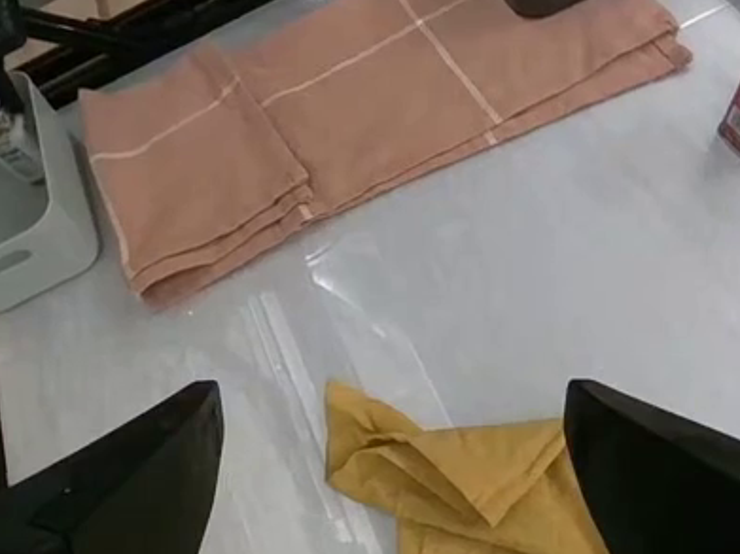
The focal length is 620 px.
<question>How far into the scene is the point at [103, 430], counting from the camera? In cm, please.</question>
<answer>47.7</answer>
<question>How far into the scene is the point at [699, 103], counting from the camera? In cm, please.</question>
<answer>50.2</answer>
<question>How far into the scene is the point at [682, 307], counting from the camera? In cm, please.</question>
<answer>43.3</answer>
<question>How far into the scene is the point at [481, 452], counting from the camera? In cm, please.</question>
<answer>38.4</answer>
<question>How far into the scene is the point at [629, 125], counting from the camera? In cm, please.</question>
<answer>50.5</answer>
<question>How far into the scene is the point at [330, 392], counting from the camera? In cm, please.</question>
<answer>41.9</answer>
